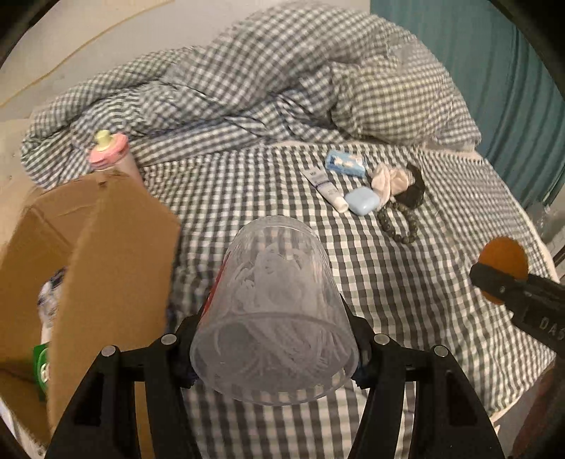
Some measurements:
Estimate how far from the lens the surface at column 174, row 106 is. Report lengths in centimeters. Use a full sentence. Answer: The surface at column 174, row 106 has a depth from the camera of 31.9 cm.
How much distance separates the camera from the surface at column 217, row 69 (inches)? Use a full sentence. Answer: From the lens, the surface at column 217, row 69 is about 11.3 in away.
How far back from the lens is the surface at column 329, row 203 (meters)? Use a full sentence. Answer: Looking through the camera, the surface at column 329, row 203 is about 0.320 m away.
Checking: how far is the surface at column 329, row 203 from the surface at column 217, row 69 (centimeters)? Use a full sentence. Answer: The 3D distance between the surface at column 329, row 203 and the surface at column 217, row 69 comes to 31.2 cm.
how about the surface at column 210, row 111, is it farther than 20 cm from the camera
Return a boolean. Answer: true
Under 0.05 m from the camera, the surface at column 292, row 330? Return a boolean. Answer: false
